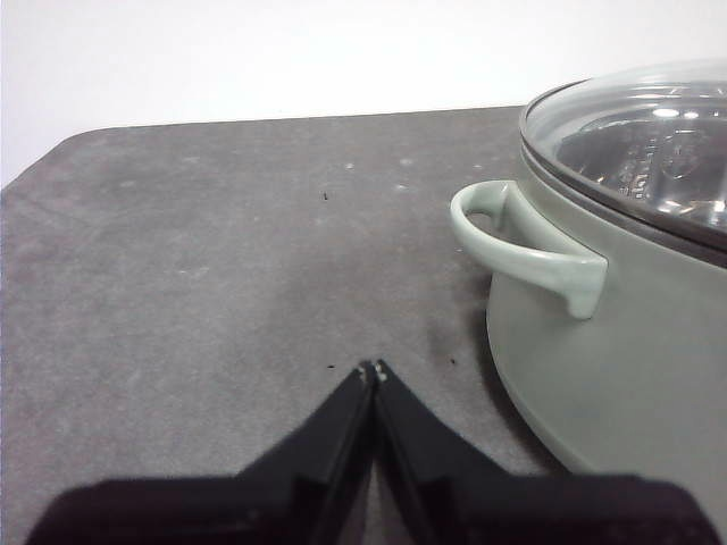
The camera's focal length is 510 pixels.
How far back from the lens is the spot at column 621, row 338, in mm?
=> Around 178mm.
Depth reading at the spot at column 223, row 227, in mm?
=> Around 471mm.
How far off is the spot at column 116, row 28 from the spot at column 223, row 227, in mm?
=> Around 397mm.
